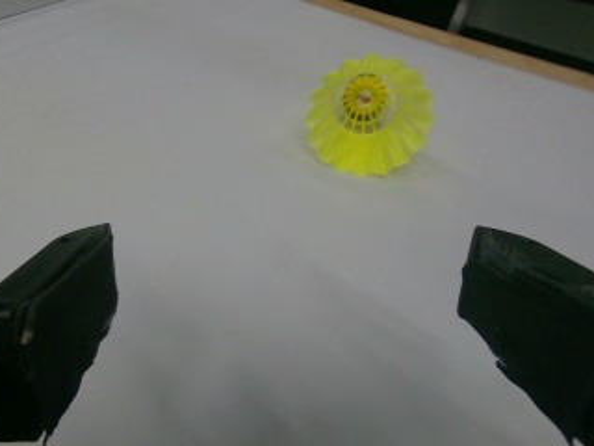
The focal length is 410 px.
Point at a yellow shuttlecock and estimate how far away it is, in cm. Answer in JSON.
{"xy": [368, 121], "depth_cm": 22.0}
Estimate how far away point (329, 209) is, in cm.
21.2
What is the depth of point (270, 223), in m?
0.20
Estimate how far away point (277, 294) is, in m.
0.17
